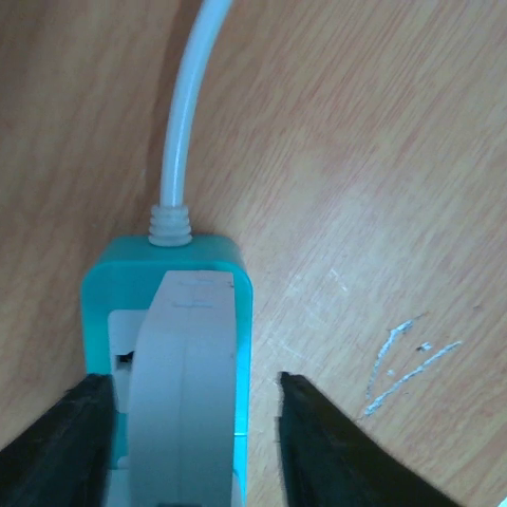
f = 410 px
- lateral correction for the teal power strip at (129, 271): left
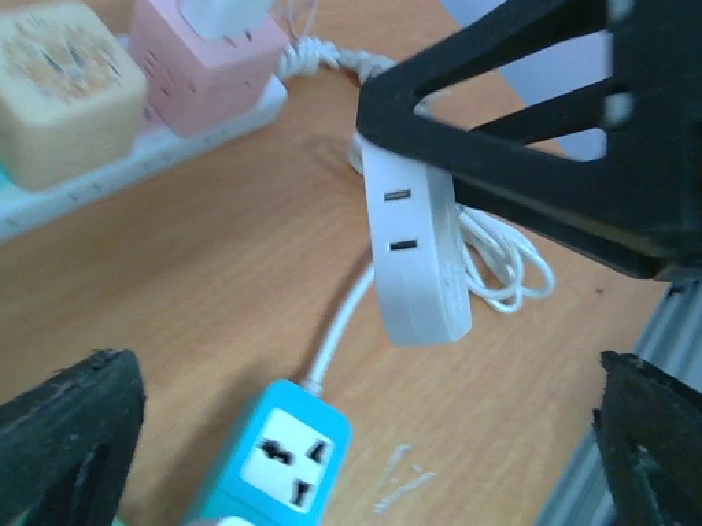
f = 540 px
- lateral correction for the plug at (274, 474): left
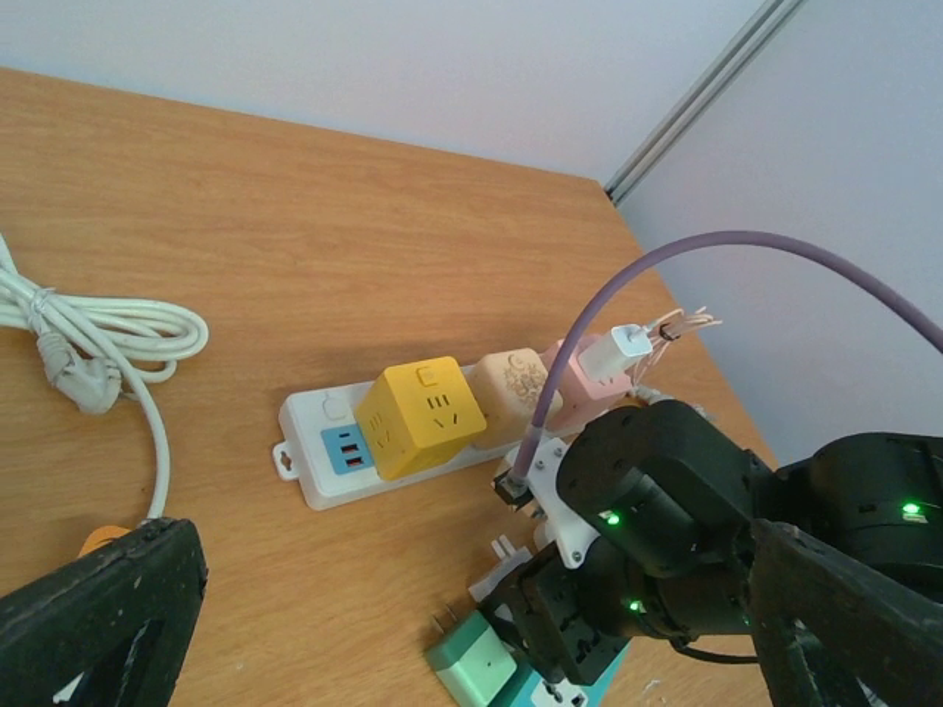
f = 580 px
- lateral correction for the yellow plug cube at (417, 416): left
